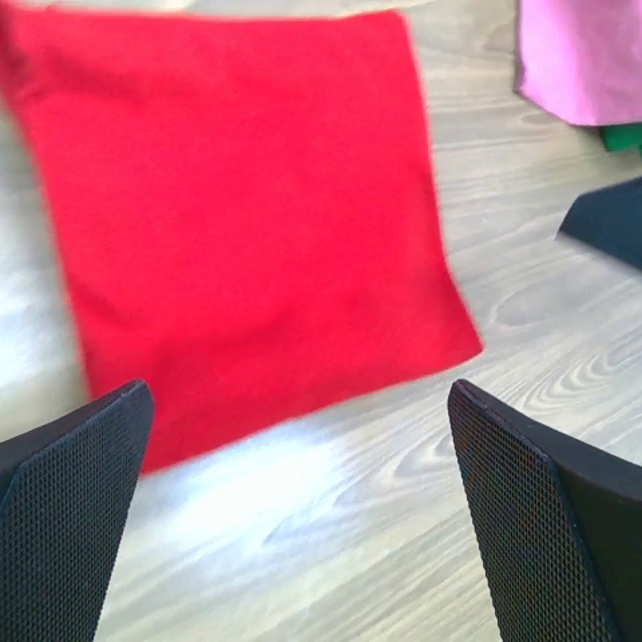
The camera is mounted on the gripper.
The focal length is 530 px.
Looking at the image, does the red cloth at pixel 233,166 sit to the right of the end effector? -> no
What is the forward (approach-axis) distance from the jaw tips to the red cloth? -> Approximately 6 inches.
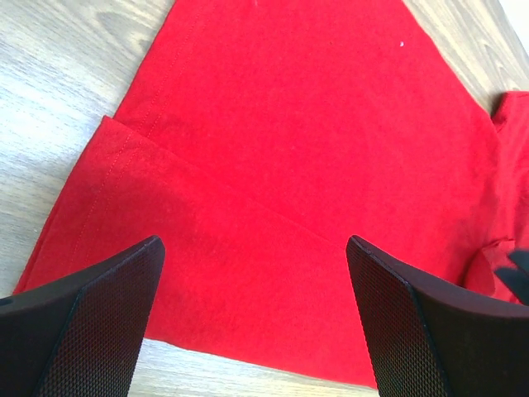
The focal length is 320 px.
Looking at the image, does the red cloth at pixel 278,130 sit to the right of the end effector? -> yes
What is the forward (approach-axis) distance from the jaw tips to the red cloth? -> Approximately 4 inches.
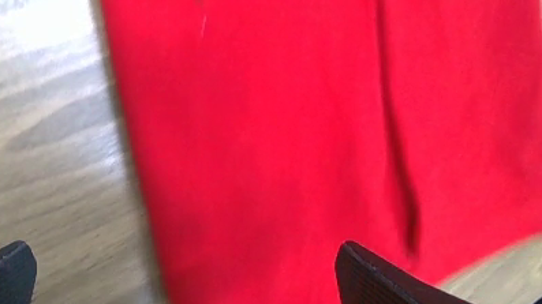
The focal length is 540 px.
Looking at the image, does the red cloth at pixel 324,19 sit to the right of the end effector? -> yes
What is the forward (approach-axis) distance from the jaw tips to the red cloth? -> Approximately 4 inches.
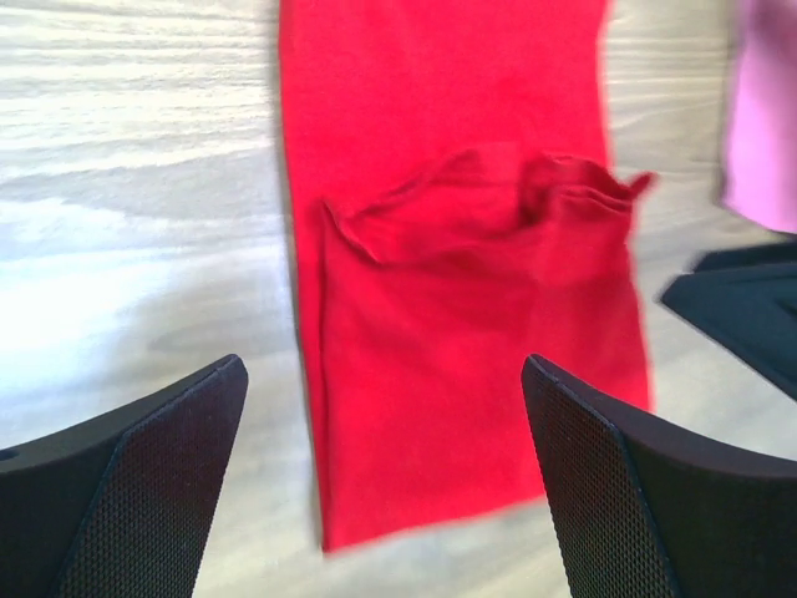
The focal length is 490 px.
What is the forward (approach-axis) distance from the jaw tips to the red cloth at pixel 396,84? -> Approximately 7 inches.
